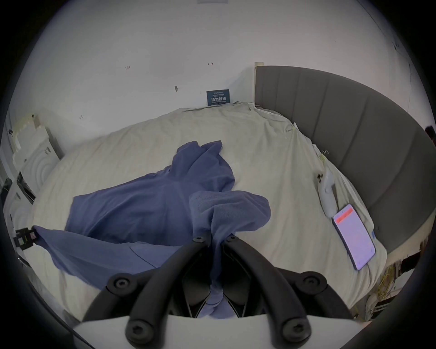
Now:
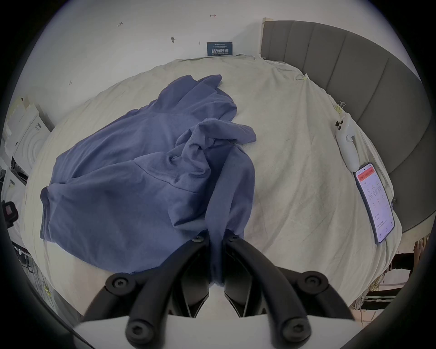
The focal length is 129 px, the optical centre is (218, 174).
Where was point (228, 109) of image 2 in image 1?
[228, 181]
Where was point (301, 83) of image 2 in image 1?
[289, 136]
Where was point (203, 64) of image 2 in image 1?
[205, 118]
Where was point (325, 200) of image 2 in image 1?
[301, 246]
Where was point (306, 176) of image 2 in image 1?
[286, 231]
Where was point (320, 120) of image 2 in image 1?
[304, 175]
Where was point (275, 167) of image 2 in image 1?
[262, 227]
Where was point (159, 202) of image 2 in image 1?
hidden
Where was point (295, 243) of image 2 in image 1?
hidden
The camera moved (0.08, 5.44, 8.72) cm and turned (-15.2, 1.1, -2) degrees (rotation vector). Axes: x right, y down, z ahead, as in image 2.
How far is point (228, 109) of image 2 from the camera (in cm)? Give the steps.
Same point in image 1: (228, 181)
Lens distortion: too large to triangulate
Depth by eye ≈ 21.3 cm
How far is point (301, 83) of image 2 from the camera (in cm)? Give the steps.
Same point in image 1: (289, 136)
Lens distortion: too large to triangulate
Depth by eye ≈ 30.5 cm
